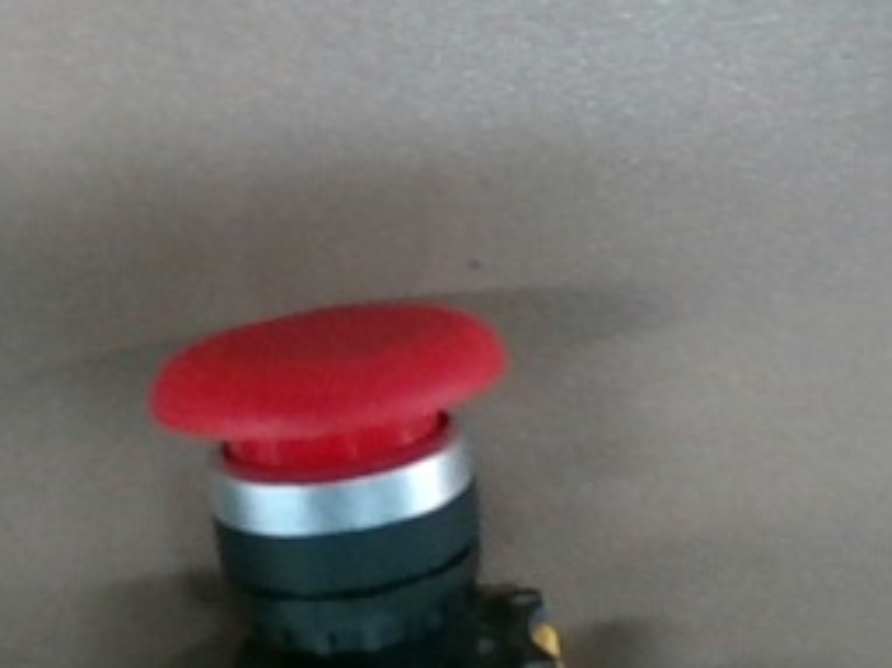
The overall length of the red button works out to 1.6 in.
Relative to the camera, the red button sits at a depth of 6.0 in.
